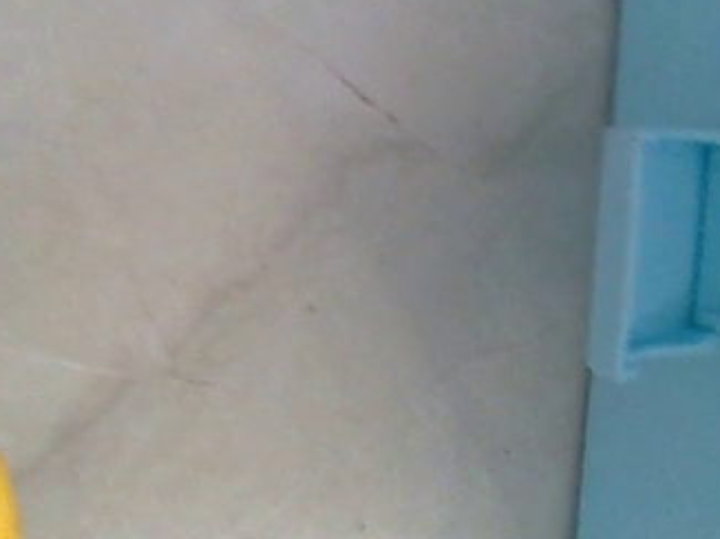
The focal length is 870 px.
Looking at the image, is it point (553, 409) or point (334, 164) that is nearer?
point (334, 164)

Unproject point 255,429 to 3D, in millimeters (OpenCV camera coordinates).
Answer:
(-22, 33, 187)

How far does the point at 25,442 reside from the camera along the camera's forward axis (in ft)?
0.528

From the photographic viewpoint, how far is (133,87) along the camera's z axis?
157mm

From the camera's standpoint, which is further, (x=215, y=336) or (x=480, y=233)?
(x=480, y=233)

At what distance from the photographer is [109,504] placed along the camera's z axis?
17.3cm

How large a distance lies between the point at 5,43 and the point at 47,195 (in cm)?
2.7

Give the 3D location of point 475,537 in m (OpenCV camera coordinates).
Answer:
(0.030, 0.068, 0.231)

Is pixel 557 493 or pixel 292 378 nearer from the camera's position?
pixel 292 378

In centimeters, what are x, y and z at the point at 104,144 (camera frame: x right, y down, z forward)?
(-4.6, -2.3, 15.6)

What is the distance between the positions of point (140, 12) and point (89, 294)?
0.052m

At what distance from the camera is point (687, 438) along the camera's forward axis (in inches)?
8.26

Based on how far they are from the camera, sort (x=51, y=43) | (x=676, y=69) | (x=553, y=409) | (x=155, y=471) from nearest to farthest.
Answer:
(x=51, y=43)
(x=155, y=471)
(x=676, y=69)
(x=553, y=409)

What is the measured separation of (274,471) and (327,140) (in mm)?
72

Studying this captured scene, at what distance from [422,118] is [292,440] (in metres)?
0.076

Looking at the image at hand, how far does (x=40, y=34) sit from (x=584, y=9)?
5.26 inches

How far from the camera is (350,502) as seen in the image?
20.5 centimetres

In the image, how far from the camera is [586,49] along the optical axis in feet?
0.714

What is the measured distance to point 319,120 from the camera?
0.588 feet

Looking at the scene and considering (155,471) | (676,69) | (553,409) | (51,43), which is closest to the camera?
(51,43)

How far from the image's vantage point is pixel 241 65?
0.167m

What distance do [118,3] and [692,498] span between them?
170mm

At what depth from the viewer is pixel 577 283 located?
9.18 inches
